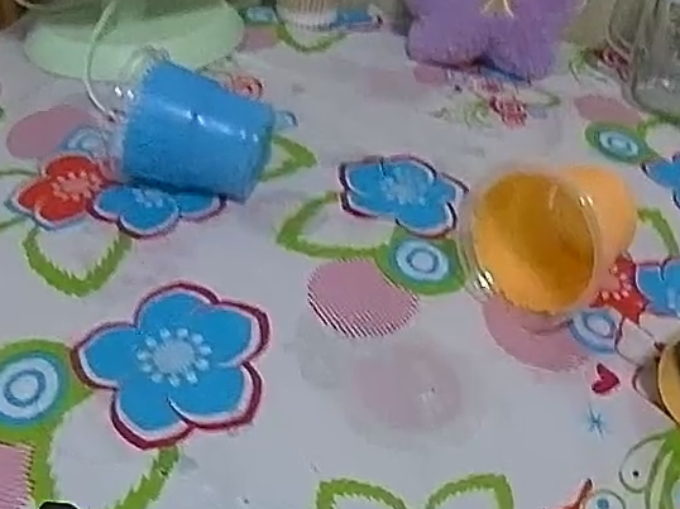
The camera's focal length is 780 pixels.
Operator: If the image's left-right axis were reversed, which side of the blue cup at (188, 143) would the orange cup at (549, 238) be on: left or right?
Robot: left
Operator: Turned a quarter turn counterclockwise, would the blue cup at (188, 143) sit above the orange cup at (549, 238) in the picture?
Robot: no
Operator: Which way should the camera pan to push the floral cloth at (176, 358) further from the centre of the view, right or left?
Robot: right
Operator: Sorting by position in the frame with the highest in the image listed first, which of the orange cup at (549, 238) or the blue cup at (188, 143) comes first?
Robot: the blue cup
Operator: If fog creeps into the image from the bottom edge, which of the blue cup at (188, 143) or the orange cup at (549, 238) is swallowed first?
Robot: the orange cup
